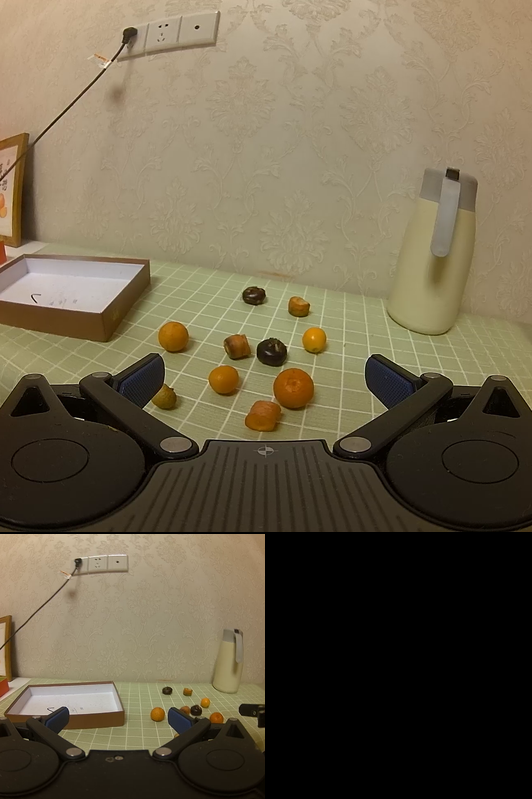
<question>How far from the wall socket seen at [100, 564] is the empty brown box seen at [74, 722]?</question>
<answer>approx. 62.3 cm</answer>
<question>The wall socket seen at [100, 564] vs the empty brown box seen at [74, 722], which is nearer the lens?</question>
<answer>the empty brown box</answer>
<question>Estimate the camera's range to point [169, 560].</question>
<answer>approx. 55.1 cm</answer>
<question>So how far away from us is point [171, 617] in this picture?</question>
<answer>approx. 62.2 cm</answer>
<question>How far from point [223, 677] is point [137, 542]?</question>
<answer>approx. 70.6 cm</answer>
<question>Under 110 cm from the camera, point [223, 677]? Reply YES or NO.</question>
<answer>YES</answer>
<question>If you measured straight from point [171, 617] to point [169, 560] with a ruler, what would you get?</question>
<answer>approx. 27.3 cm</answer>
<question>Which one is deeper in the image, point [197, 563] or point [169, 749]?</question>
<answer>point [197, 563]</answer>
